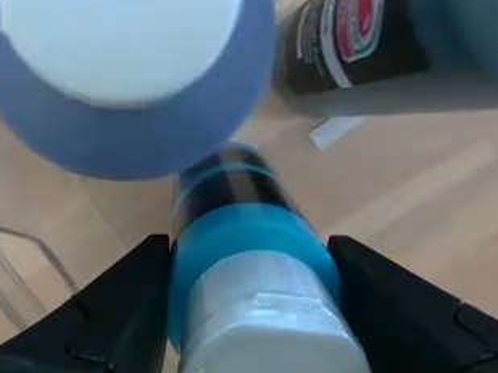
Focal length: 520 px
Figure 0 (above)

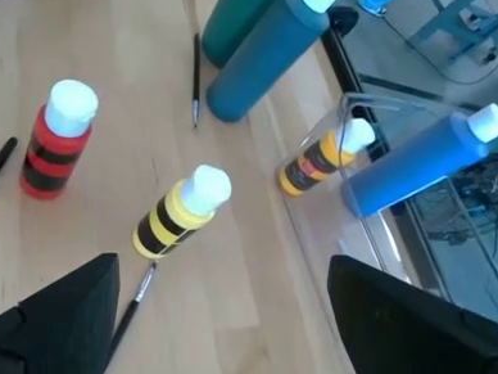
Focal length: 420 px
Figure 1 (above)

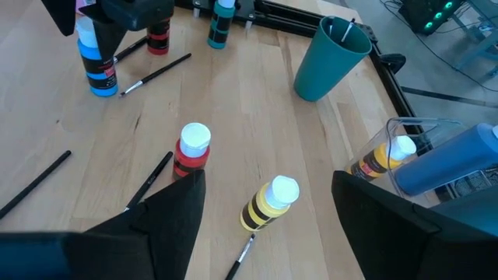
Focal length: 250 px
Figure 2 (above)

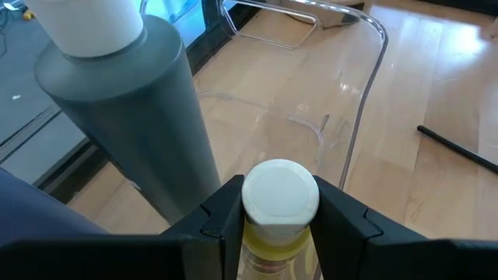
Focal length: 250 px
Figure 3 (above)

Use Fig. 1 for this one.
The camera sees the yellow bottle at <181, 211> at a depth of 268 mm.
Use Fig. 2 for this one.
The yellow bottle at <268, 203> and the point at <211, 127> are 162 mm apart.
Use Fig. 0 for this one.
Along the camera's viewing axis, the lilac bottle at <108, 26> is 55 mm out.
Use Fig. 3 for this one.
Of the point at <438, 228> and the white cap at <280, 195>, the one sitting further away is the point at <438, 228>.
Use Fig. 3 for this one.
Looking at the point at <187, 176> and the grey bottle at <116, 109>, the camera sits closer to the grey bottle at <116, 109>.
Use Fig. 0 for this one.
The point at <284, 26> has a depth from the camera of 213 mm.
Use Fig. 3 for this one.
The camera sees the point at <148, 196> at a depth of 130 mm.
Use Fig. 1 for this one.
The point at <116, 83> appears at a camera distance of 382 mm.
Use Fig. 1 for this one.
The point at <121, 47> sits 409 mm from the camera.
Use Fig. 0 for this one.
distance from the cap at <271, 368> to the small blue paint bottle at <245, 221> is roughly 29 mm
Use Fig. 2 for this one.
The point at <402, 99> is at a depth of 518 mm.
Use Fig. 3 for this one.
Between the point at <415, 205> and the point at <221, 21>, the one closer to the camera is the point at <415, 205>.
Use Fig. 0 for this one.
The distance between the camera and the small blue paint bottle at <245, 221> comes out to 92 mm.
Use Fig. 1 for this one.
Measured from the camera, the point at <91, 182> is 320 mm away.
